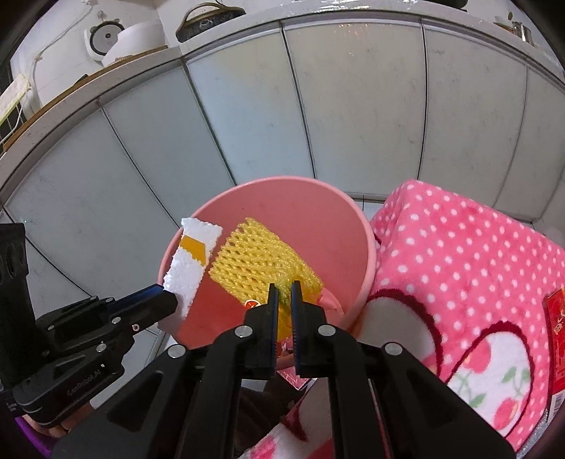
Prompt: the depth at the spot at (387, 226) in mm? A rough figure will do. Answer in JSON.
Response: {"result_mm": 231}

Prompt: Which has the larger depth value, the spot at (170, 240) or the spot at (152, 176)? Answer in JSON.
Response: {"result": "spot at (170, 240)"}

Prompt: What distance is there between the spot at (235, 349) and the spot at (269, 97) in mm? A rough figure will do. Answer in JSON.
Response: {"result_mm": 724}

Prompt: In three-dimensional space, how far apart are the spot at (401, 327) and the spot at (185, 204) in mm? A rough figure will do. Answer in JSON.
Response: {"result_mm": 746}

Prompt: The spot at (235, 349) or the spot at (401, 327): which one is farther away from the camera? Answer in JSON.
Response: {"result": "spot at (401, 327)"}

